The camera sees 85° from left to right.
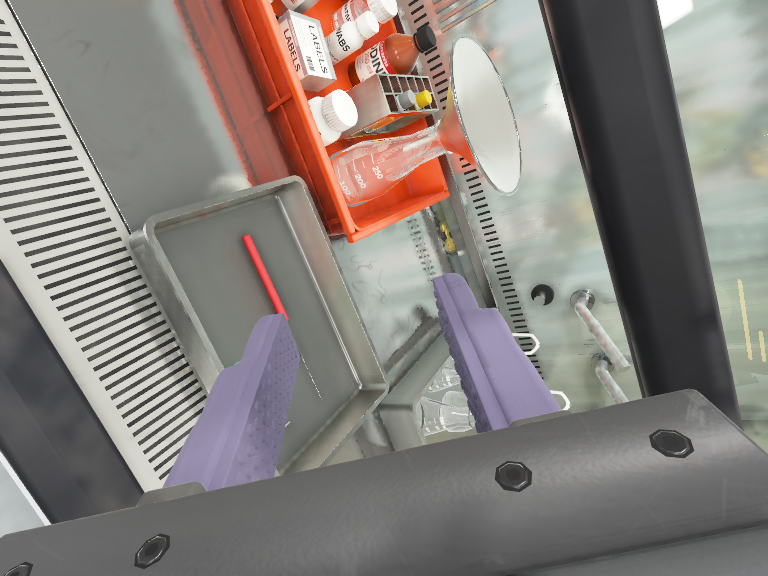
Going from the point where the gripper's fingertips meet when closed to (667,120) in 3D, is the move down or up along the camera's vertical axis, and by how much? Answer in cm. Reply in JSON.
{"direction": "up", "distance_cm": 5.8}

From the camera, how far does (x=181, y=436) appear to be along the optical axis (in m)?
0.400

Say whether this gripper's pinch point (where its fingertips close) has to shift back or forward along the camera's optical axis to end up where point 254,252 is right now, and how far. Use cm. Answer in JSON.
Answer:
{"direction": "forward", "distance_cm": 33.0}

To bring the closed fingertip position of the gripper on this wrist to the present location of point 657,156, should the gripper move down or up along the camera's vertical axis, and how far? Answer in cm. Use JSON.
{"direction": "up", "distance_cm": 4.9}

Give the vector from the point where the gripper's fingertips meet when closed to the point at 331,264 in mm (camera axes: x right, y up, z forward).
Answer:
(-60, 41, 384)

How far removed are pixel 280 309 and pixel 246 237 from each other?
9.2cm

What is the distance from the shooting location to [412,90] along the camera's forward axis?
652 millimetres

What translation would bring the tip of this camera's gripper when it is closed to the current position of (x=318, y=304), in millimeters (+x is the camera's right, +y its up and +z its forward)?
(-80, -11, 410)

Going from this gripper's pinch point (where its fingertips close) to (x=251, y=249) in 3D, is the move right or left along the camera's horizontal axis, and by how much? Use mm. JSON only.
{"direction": "left", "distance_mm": 144}

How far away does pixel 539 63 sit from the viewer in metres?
0.702

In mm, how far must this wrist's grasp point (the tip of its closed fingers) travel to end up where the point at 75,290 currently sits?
321

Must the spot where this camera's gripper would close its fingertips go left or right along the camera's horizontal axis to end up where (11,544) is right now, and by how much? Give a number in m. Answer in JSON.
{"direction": "left", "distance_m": 0.050}

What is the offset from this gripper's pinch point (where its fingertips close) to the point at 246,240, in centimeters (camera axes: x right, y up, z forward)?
(-14.9, 6.5, 32.6)

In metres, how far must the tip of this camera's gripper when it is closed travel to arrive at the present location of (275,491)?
0.092

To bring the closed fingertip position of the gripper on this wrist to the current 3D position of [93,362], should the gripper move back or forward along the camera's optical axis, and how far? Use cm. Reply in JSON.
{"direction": "forward", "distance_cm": 20.2}

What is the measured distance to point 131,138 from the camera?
16.04 inches

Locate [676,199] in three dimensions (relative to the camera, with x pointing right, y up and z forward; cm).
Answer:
(8.6, 2.6, 12.4)

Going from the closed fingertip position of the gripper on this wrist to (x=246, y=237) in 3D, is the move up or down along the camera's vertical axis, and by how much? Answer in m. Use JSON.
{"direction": "up", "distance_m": 0.068}
